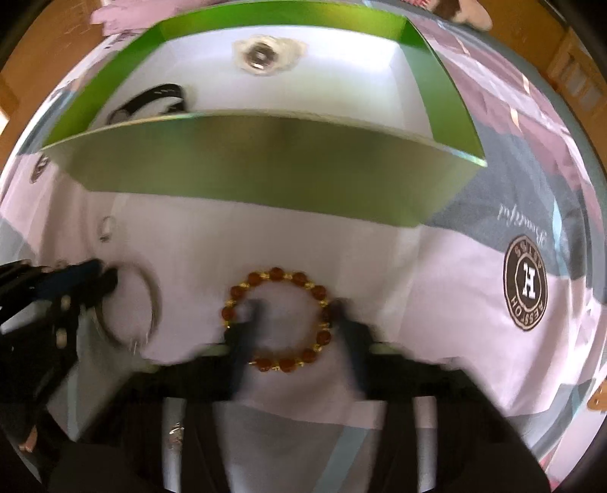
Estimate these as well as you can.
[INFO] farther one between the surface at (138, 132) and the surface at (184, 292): The surface at (184, 292).
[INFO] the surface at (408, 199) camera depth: 102 millimetres.
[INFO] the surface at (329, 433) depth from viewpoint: 98 millimetres.
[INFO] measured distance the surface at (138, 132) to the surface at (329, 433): 178 millimetres.
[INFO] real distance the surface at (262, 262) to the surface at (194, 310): 48 millimetres.
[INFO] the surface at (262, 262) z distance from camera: 126 millimetres.
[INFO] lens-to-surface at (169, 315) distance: 116 millimetres.
